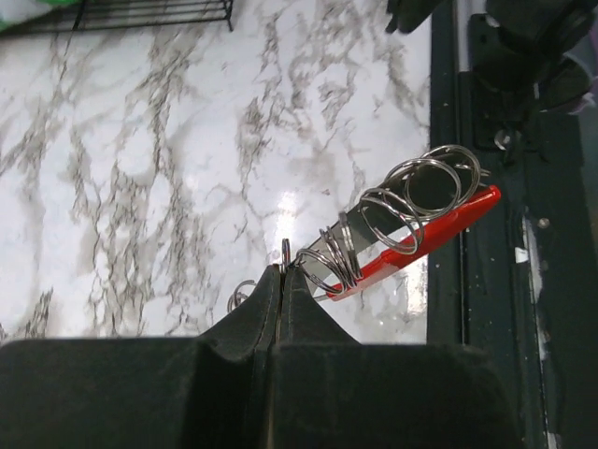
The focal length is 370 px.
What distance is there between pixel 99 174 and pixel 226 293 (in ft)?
0.69

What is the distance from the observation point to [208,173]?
0.41 metres

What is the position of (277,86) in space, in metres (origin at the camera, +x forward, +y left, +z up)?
(0.449, 0.029, 0.175)

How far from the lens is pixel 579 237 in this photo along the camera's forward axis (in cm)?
36.1

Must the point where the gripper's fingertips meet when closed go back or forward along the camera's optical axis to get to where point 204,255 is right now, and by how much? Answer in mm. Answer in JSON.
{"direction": "forward", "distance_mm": 227}

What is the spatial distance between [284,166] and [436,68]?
228 mm

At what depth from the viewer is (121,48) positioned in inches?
19.09

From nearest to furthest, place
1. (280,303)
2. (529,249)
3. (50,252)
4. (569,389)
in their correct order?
(280,303), (569,389), (529,249), (50,252)

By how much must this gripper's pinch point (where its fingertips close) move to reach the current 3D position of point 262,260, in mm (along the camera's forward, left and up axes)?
(223, 34, -13)

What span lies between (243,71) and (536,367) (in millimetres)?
450

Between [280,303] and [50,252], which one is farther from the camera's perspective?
[50,252]

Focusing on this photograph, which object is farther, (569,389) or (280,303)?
(569,389)

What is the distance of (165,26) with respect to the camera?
1.621 feet

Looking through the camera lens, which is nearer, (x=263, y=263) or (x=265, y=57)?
(x=263, y=263)

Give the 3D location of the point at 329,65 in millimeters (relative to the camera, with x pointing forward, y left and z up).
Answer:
(456, -35, 204)

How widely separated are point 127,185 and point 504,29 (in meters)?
0.42

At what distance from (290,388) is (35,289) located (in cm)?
44.0

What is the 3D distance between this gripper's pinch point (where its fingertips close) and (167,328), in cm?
25.0

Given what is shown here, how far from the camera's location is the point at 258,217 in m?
0.39

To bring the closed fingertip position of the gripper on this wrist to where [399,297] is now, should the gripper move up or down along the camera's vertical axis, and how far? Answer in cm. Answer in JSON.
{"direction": "down", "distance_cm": 4.7}

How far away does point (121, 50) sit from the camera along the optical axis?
483 mm

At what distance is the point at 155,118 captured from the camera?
0.44m

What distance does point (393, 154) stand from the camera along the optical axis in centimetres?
40.7

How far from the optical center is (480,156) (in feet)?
1.31

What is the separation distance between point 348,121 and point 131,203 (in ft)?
0.86

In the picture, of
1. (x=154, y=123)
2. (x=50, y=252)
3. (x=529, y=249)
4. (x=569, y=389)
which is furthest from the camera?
(x=154, y=123)

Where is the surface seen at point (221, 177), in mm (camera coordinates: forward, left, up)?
(408, 89, 58)
